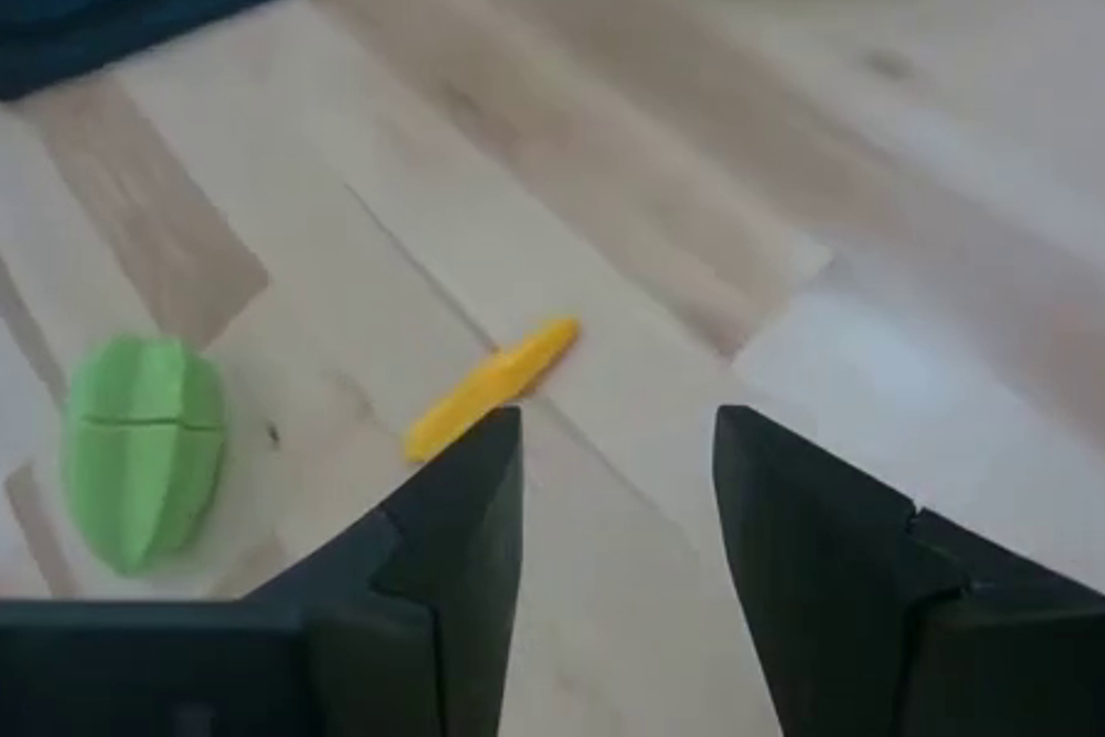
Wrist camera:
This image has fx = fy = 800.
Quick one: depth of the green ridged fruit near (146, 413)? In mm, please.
Approximately 254 mm.
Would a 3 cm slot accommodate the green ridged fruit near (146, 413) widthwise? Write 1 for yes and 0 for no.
0
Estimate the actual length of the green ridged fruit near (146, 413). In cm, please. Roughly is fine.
That's around 8 cm.
